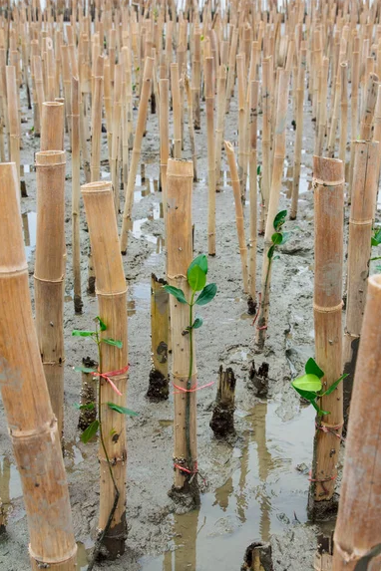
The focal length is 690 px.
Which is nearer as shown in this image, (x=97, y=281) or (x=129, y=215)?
(x=97, y=281)

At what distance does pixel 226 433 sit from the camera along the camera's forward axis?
83.2 inches

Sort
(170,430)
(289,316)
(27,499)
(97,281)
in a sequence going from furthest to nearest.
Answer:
(289,316)
(170,430)
(97,281)
(27,499)

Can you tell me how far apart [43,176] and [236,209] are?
1380 mm

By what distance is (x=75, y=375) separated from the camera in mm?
2446

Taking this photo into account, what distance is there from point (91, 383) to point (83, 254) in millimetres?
1488

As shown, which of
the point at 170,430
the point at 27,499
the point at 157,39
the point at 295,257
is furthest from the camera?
the point at 157,39

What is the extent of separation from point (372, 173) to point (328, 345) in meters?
0.48

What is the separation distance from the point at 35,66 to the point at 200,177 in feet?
5.58

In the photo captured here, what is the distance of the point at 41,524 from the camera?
110 cm

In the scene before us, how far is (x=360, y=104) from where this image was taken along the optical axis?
4.44m

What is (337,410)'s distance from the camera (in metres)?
1.68

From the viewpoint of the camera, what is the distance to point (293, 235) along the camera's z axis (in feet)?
12.1

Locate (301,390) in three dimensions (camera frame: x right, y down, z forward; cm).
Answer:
(25, 24, 156)

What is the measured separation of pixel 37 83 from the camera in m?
3.18

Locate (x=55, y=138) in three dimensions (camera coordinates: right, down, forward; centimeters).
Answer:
(-32, -35, 161)

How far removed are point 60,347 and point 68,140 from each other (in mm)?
3963

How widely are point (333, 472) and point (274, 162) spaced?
1.03 meters

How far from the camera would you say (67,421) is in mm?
2188

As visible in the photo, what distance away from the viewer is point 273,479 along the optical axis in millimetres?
1976

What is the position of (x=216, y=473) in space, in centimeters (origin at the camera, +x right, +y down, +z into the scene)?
(8, 54, 197)

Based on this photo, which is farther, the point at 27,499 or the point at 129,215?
the point at 129,215
